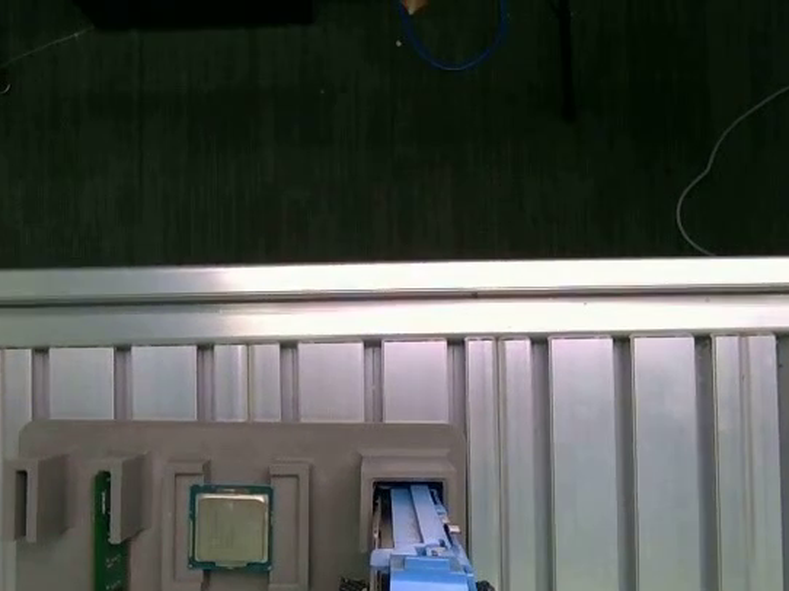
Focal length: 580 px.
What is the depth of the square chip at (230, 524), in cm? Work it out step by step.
Real span ≈ 3.6 cm
Edges: (230, 486), (230, 568)
Span in pixels = 568 − 486 = 82 px
Depth = focal length × real span ÷ span in pixels = 580 × 3.6 ÷ 82 = 25.5 cm
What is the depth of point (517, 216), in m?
1.086
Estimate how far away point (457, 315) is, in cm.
27.6
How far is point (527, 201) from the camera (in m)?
1.088
